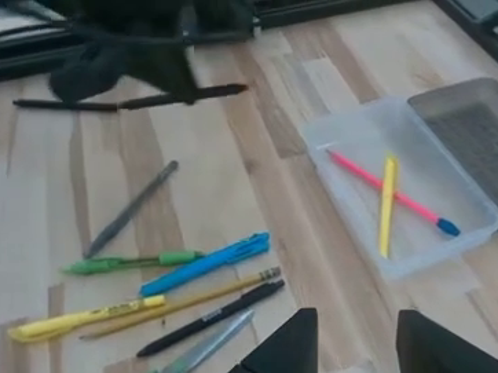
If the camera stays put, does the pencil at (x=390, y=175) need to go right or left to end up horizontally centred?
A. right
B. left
B
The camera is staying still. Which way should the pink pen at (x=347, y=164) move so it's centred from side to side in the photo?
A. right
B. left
B
